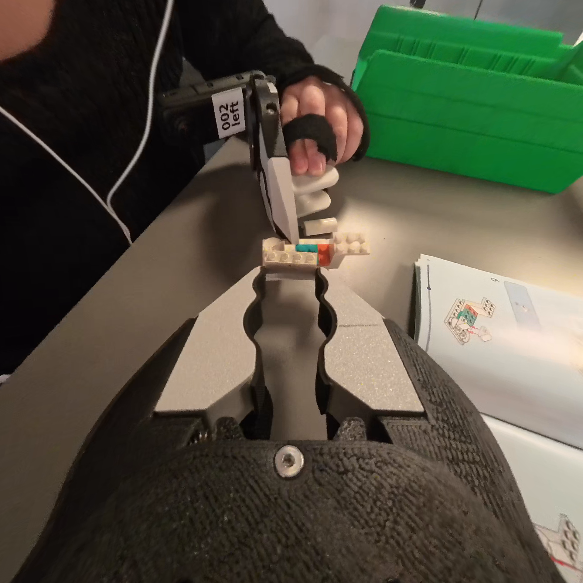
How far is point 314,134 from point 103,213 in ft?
0.571

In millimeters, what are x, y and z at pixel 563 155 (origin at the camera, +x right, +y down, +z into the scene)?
(295, -148, 266)

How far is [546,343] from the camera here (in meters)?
0.170

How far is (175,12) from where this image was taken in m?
0.223

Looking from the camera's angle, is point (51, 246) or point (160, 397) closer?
point (160, 397)

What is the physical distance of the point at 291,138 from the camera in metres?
0.181

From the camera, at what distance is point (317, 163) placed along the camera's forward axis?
0.187 meters

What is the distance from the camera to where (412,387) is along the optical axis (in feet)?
0.226

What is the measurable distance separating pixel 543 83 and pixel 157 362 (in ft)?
1.204

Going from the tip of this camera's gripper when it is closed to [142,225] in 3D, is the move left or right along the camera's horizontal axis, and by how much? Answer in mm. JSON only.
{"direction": "left", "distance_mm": 135}

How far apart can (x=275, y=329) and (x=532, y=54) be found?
52.1 centimetres

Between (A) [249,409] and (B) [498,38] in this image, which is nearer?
(A) [249,409]

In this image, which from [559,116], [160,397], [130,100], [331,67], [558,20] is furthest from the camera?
[558,20]

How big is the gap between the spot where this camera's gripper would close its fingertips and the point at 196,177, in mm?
191

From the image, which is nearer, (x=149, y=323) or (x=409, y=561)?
(x=409, y=561)

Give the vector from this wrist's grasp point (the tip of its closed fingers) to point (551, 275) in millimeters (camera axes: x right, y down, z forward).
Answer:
(249, -2, 81)

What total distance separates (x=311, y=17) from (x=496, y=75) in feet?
9.256

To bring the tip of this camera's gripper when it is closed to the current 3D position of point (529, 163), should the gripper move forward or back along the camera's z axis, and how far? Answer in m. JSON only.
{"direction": "forward", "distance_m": 0.127}

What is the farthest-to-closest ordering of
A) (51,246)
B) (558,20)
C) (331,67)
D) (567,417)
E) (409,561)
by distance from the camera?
(558,20), (331,67), (51,246), (567,417), (409,561)

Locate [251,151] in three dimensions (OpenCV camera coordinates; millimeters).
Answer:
(-37, -130, 227)

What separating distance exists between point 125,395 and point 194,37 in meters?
0.409

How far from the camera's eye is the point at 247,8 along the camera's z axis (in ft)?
0.940

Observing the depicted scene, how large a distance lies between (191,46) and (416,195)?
33.0cm

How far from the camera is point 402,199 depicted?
27.9 centimetres

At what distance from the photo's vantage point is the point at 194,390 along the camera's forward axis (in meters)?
0.068

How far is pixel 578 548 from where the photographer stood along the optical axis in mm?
128

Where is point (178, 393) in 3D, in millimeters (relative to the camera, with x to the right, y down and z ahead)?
(-31, 28, 68)
